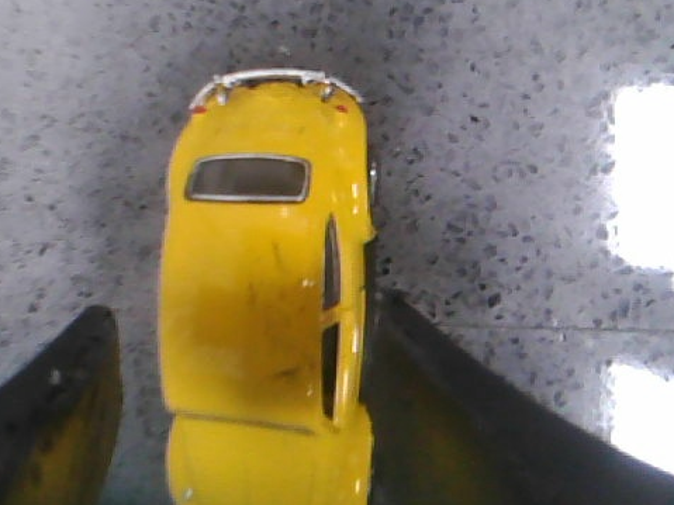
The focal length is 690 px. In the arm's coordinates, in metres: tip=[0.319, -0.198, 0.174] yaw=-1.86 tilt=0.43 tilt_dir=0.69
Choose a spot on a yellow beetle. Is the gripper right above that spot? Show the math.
Yellow beetle: at (266, 329)
Spot straight below the gripper: (247, 374)
Offset right in the picture ≈ 0.003 m
Offset up in the picture ≈ 0.008 m
Picture right, in the arm's axes = (cos(yaw), sin(yaw)) = (cos(-1.86), sin(-1.86)) = (-0.285, -0.958)
Picture up, in the arm's axes = (-sin(yaw), cos(yaw)) = (0.958, -0.285)
Move = offset right · picture right + offset up · picture up = 0.003 · (-0.285, -0.958) + 0.008 · (0.958, -0.285) = (0.007, -0.005) m
Target = tip + move = (0.319, -0.198) + (0.007, -0.005) = (0.326, -0.203) m
Distance to move = √(0.007² + (-0.005)²) = 0.009 m
Lined up (within 0.02 m)? 0.009 < 0.02, so yes
